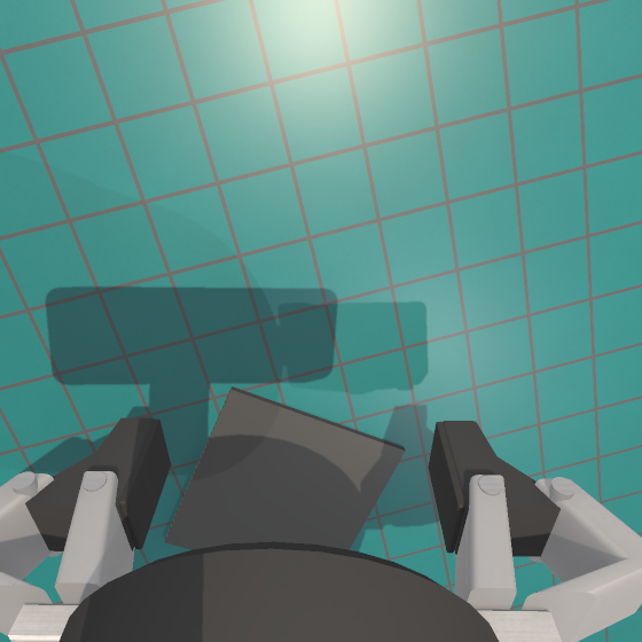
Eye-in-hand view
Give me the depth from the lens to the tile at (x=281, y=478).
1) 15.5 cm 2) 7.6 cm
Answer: 1) 15.5 cm
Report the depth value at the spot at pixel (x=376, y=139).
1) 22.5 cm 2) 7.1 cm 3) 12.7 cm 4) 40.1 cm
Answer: 3) 12.7 cm
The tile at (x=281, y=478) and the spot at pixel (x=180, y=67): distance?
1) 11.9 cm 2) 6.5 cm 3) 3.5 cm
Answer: 1) 11.9 cm
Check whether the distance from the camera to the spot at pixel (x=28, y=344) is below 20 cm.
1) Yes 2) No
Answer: 1) Yes
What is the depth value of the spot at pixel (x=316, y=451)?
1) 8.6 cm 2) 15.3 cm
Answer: 2) 15.3 cm
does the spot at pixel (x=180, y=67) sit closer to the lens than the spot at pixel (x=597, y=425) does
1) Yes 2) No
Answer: 1) Yes
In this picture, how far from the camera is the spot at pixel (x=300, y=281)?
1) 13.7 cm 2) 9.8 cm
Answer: 1) 13.7 cm
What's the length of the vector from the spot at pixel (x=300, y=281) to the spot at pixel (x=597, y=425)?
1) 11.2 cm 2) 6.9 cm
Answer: 1) 11.2 cm
